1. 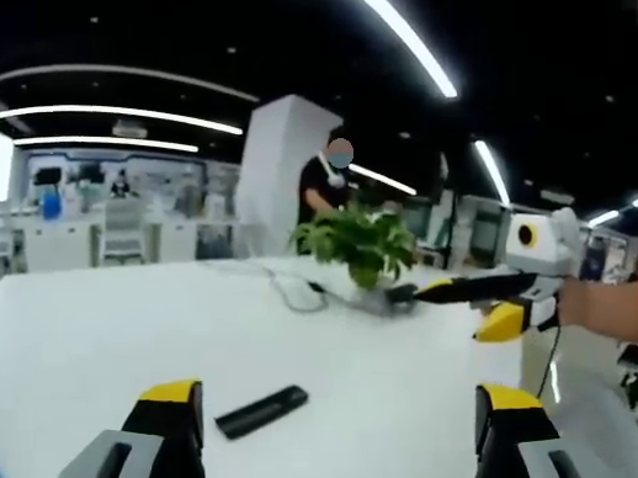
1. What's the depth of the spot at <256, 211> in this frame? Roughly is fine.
3.4 meters
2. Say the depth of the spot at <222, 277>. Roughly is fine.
0.9 meters
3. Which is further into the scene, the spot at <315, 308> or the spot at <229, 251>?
The spot at <229, 251>
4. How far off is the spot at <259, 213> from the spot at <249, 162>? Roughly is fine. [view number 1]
0.8 meters
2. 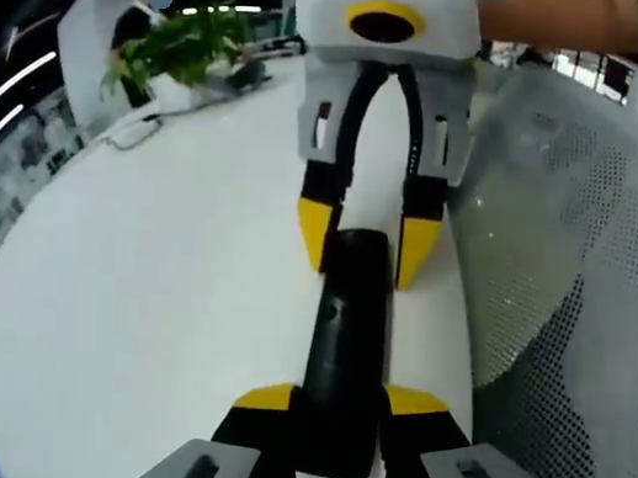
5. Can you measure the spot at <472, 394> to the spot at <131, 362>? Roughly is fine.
0.2 meters
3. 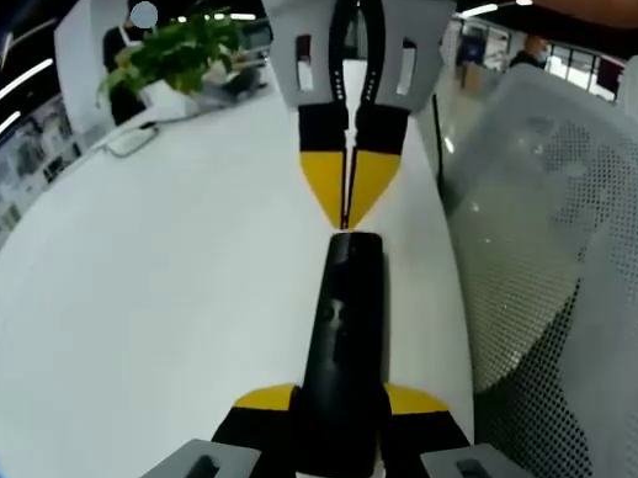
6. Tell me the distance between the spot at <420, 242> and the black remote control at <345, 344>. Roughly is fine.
0.1 meters
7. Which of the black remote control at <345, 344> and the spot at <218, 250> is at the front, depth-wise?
The black remote control at <345, 344>
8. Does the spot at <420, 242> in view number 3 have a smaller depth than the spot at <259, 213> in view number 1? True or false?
True
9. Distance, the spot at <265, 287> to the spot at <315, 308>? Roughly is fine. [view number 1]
0.2 meters
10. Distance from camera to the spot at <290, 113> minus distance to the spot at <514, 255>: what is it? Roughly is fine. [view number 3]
0.3 meters
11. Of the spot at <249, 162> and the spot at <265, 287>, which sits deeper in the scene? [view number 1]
The spot at <249, 162>
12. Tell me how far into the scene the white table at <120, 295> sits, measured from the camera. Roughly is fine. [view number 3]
0.2 meters
